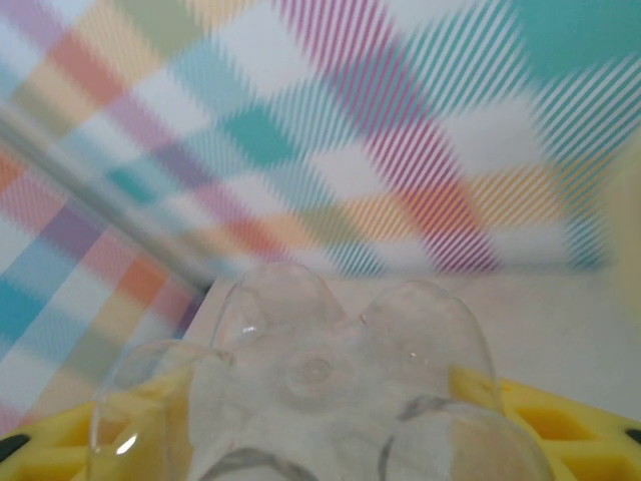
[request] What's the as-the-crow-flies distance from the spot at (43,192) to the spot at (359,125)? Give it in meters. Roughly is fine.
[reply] Close to 0.63 meters.
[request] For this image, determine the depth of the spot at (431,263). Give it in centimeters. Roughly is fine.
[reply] It's roughly 59 centimeters from the lens.
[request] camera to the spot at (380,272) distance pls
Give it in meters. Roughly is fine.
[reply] 0.66 meters from the camera.
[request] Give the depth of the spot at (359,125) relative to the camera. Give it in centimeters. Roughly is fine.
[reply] It's 44 centimeters away.
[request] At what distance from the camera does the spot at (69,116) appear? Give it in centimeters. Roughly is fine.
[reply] Around 61 centimeters.
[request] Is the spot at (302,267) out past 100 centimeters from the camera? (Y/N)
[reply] N.
